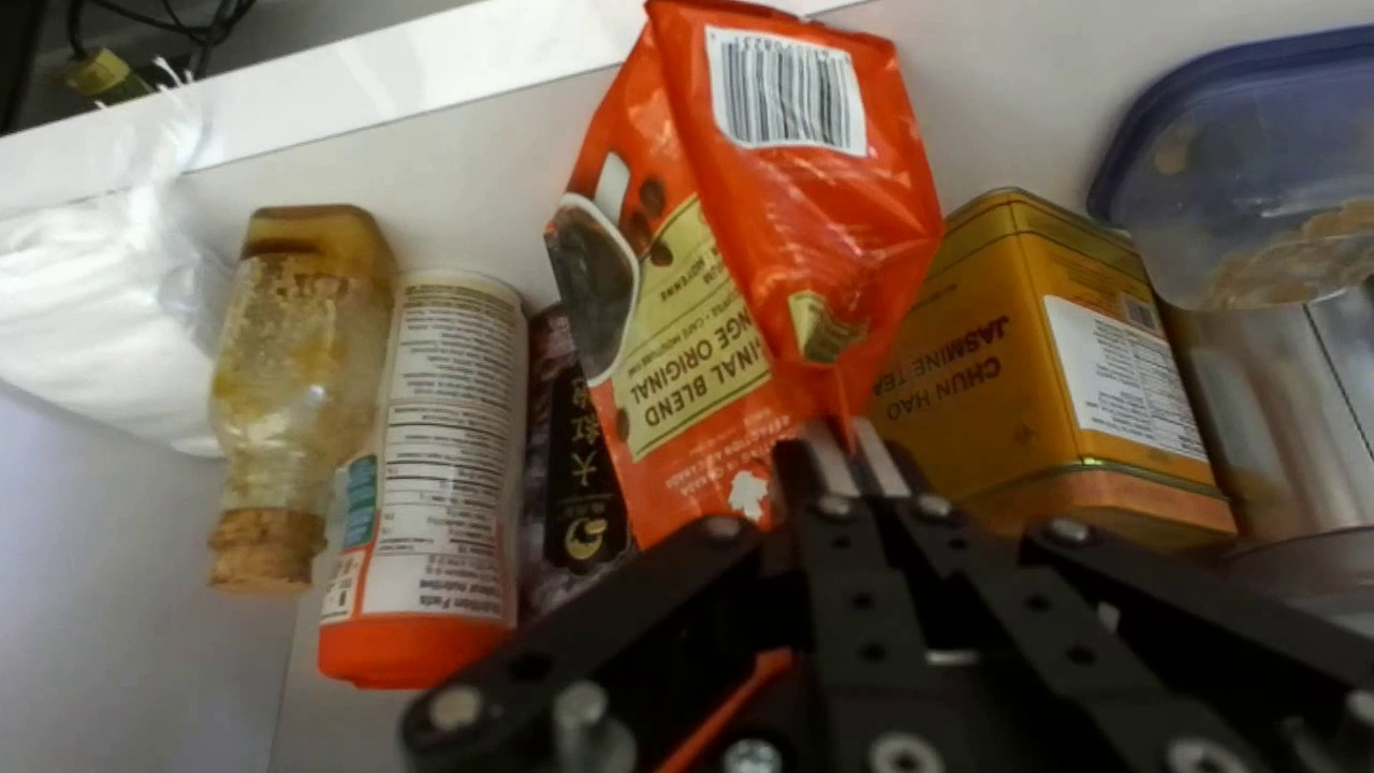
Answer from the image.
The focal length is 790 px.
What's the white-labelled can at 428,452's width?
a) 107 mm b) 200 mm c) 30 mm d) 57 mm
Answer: d) 57 mm
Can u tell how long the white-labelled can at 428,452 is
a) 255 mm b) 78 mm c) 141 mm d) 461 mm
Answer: c) 141 mm
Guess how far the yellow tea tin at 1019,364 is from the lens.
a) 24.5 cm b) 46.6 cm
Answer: a) 24.5 cm
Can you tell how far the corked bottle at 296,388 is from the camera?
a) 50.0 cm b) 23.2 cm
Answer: b) 23.2 cm
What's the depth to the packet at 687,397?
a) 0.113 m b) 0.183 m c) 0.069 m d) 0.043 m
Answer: b) 0.183 m
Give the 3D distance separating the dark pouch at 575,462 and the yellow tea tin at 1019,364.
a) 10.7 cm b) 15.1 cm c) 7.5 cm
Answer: b) 15.1 cm
